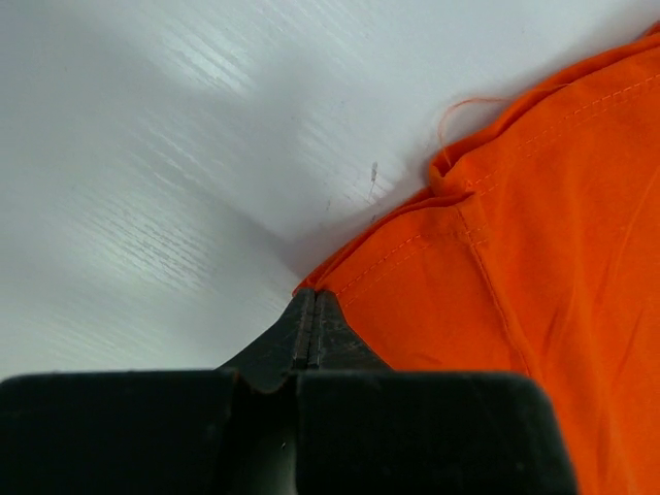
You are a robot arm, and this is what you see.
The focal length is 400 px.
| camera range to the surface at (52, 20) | 4.9 in. |
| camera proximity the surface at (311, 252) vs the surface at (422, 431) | The surface at (422, 431). |
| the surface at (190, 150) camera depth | 5.7 in. |
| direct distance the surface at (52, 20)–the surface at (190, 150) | 2.2 in. |
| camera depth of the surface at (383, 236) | 6.4 in. |
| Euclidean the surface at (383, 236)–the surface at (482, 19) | 3.5 in. |
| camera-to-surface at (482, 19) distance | 5.9 in. |
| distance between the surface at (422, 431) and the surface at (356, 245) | 5.3 in. |
